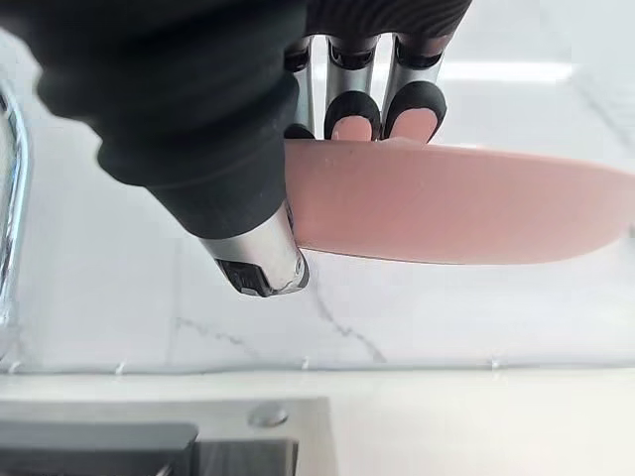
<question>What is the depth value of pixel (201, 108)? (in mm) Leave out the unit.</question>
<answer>45</answer>
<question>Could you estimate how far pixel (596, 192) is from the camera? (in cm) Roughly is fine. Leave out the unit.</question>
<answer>8</answer>
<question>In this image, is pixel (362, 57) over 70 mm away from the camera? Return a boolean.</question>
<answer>true</answer>
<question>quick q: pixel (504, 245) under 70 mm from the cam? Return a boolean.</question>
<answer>false</answer>
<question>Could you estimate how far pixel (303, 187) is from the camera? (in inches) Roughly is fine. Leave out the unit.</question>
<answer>4</answer>
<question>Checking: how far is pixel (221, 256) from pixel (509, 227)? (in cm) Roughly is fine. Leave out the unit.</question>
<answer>8</answer>
